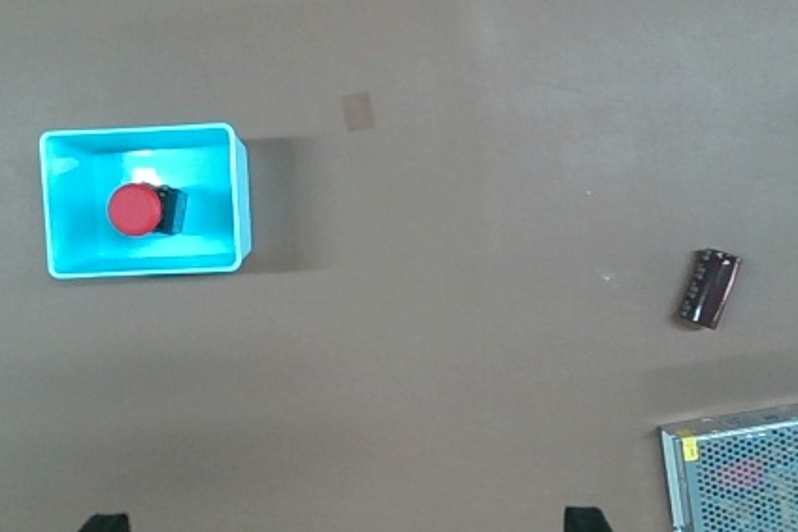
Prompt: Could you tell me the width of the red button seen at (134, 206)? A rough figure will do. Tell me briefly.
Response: Around 4 centimeters across.

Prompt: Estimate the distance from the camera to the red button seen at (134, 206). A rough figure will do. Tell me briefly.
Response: 52 centimeters, roughly.

